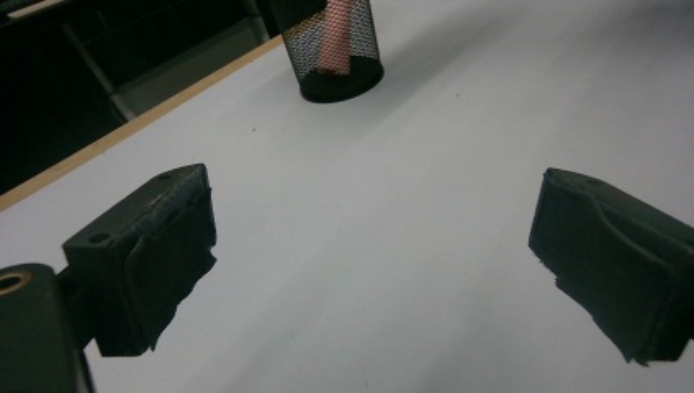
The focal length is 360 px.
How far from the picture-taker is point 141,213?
0.071 meters

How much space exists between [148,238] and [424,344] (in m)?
0.120

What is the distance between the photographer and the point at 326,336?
163 millimetres

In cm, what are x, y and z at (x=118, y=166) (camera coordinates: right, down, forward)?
(-21.6, -2.9, 33.4)

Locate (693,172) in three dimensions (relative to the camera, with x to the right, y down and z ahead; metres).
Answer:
(0.176, -0.012, 0.180)

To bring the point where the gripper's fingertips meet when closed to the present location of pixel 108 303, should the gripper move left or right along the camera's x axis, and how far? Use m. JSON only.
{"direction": "left", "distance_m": 0.054}

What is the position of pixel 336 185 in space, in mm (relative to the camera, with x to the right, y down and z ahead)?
(-7, -7, 237)

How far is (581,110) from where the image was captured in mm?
234

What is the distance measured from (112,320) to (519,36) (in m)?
0.375

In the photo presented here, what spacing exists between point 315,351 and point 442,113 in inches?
7.55

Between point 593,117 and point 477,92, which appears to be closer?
point 593,117

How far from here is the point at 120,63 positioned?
4.816 ft

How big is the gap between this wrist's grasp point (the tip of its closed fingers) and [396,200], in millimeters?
104

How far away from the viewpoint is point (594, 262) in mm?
72

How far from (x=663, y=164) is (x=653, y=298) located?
176 millimetres

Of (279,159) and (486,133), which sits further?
(279,159)

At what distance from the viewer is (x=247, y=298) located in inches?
7.40

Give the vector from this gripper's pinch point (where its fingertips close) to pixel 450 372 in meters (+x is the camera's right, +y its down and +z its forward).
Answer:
(0.031, 0.067, 0.028)

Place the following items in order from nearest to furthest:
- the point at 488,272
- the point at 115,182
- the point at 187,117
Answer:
the point at 488,272 < the point at 115,182 < the point at 187,117

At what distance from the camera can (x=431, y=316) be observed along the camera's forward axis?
6.21 inches

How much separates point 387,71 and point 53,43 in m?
1.489

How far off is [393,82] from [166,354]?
10.54 inches

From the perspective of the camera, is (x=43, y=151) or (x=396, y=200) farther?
(x=43, y=151)

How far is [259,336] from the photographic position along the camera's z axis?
0.171 meters

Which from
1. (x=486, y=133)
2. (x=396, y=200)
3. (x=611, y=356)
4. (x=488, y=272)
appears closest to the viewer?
(x=611, y=356)

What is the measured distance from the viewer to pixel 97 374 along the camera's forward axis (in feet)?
0.578

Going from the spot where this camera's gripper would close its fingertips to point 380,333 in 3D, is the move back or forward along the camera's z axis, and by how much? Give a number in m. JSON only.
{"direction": "forward", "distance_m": 0.046}
